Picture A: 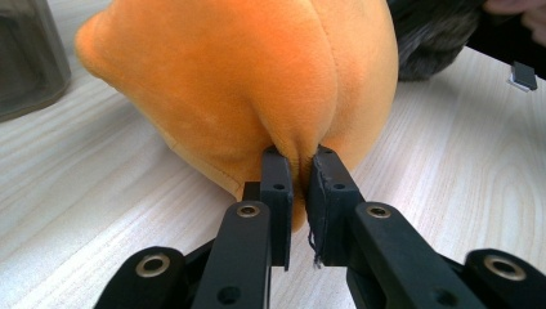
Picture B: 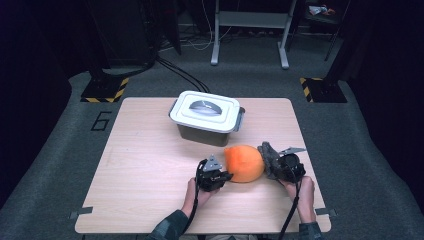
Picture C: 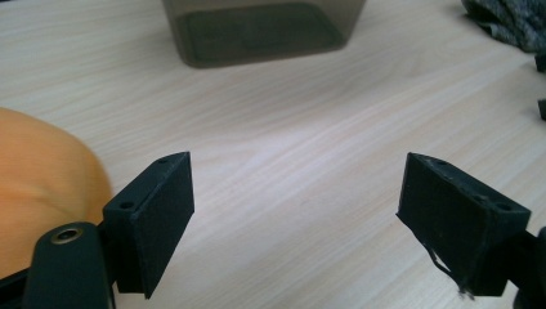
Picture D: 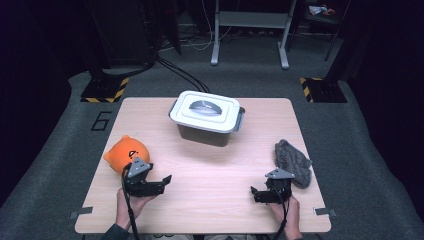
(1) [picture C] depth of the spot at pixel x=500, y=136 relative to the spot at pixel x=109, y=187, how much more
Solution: 5.9 cm, approximately.
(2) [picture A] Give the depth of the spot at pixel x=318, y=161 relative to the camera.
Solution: Estimated at 9.1 cm.
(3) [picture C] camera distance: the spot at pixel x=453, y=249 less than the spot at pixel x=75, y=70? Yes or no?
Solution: Yes
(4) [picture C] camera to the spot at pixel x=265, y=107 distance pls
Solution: That's 26.2 cm.
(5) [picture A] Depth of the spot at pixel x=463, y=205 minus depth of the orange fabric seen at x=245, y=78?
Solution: That's about 8.0 cm.
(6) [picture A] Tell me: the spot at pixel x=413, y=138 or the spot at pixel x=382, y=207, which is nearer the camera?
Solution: The spot at pixel x=382, y=207 is nearer.
